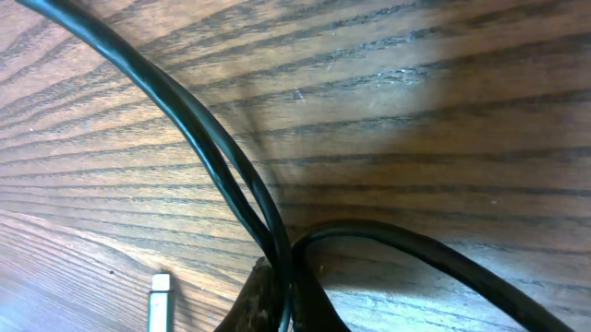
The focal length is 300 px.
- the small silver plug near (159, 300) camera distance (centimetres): 13.6
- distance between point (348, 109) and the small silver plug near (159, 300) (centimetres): 12.5
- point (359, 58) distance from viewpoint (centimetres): 6.3
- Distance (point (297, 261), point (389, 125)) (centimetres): 4.7
